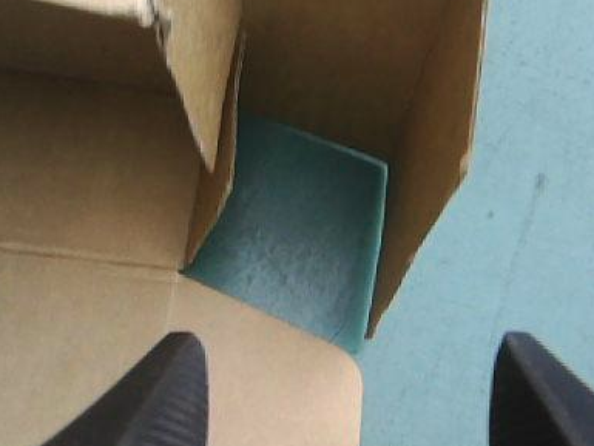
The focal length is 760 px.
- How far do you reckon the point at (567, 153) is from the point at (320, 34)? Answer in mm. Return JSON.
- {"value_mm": 176}
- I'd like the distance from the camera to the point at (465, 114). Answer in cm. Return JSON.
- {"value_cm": 26.3}
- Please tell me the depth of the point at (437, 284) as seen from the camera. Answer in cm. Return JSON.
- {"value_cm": 39.8}
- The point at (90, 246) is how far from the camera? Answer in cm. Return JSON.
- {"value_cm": 38.7}
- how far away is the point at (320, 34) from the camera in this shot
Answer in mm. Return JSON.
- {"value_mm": 344}
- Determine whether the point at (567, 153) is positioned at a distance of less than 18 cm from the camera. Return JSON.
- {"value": false}
